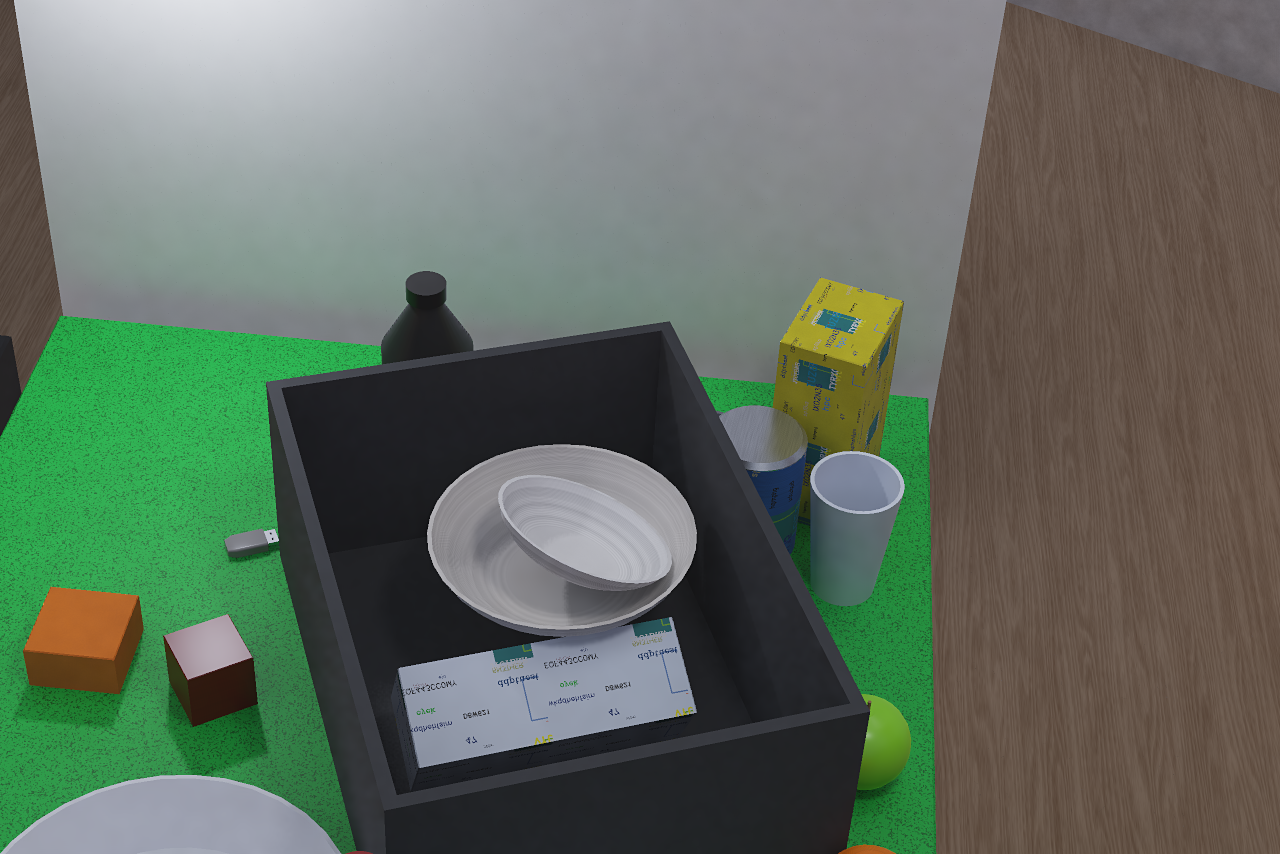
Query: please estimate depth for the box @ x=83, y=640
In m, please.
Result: 1.50 metres
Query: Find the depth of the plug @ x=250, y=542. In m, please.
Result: 1.63 metres
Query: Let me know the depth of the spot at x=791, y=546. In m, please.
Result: 1.65 metres
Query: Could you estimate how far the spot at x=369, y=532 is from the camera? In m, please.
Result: 1.63 metres
